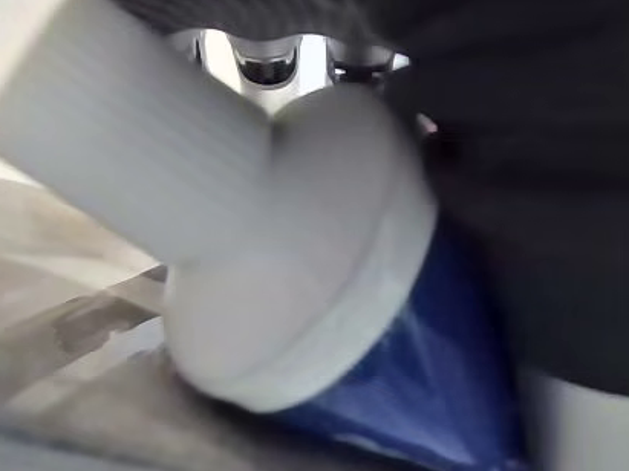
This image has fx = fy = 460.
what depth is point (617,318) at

0.055 meters.

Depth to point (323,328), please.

0.060 meters.

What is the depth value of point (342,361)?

0.061 meters.

